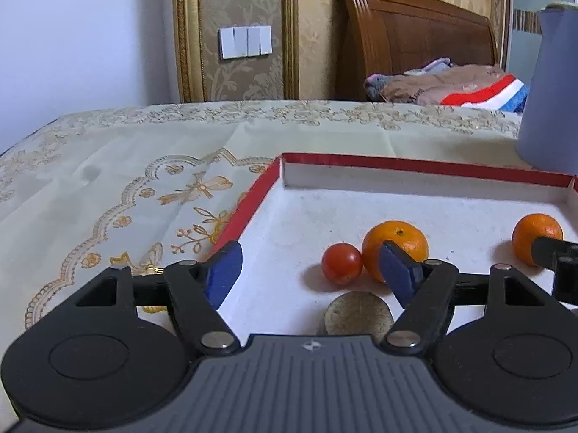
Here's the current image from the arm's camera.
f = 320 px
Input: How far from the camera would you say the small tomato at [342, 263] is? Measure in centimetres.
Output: Looks like 18.8 cm.
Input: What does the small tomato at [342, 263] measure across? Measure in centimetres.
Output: 2.6 cm
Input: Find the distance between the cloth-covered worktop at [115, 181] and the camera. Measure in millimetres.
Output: 313 mm.
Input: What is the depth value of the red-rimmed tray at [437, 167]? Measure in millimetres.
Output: It's 281 mm away.
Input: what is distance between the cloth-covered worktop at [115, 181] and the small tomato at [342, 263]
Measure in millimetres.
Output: That's roughly 276 mm.
